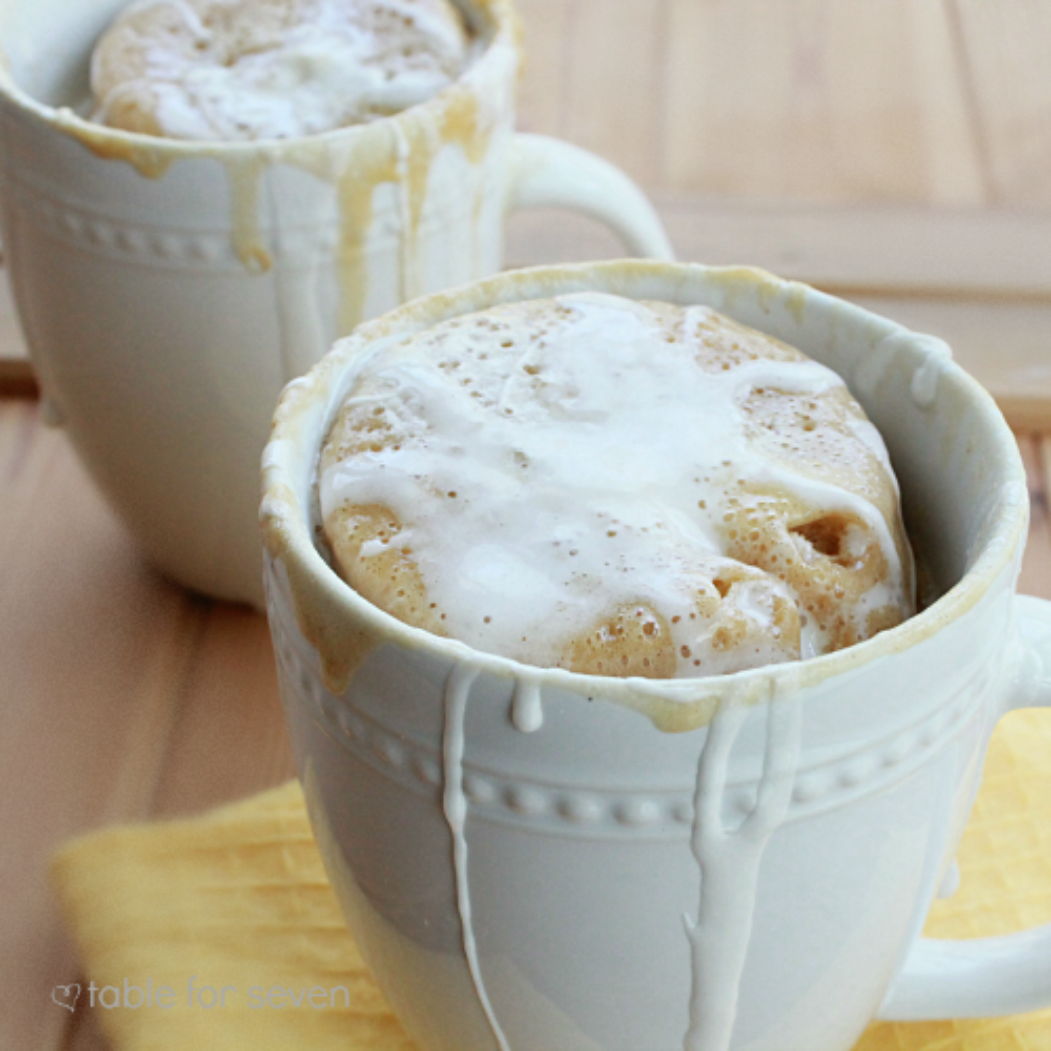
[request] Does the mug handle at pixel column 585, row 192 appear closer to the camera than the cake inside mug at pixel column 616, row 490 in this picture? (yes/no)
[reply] No.
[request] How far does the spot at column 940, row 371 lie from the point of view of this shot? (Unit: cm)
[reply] The camera is 28.5 cm from the spot at column 940, row 371.
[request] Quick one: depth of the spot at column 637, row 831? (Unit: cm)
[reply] Its depth is about 25.2 cm.
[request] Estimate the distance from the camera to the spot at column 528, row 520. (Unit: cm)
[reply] 26.8 cm, roughly.
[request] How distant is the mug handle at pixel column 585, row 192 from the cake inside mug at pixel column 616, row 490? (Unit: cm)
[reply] My estimate is 13.0 cm.
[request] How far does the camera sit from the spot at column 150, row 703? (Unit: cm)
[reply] Close to 37.2 cm.
